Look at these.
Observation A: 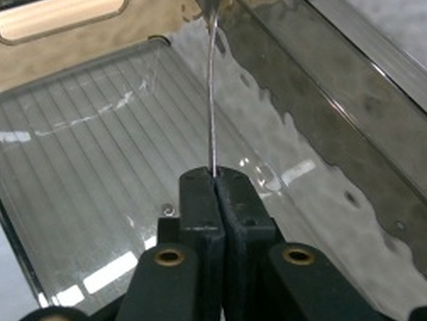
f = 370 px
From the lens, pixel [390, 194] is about 175 mm away.
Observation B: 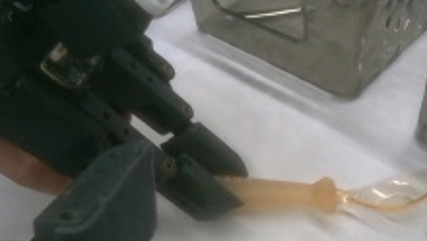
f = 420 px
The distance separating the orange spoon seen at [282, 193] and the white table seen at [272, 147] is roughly 43 mm.
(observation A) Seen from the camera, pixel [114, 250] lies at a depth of 194 mm.
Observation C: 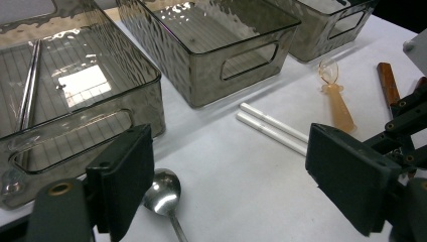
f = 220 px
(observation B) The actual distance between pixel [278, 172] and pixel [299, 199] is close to 27 mm.
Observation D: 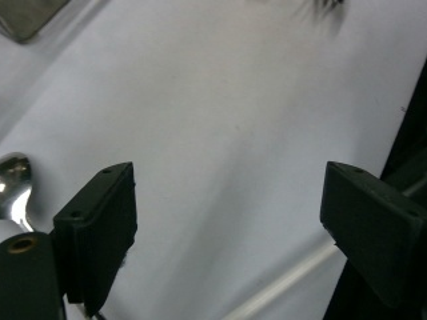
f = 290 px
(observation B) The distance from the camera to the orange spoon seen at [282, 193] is 211 mm.
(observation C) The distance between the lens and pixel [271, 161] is 224 mm.
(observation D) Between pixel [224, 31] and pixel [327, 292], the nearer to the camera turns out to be pixel [327, 292].
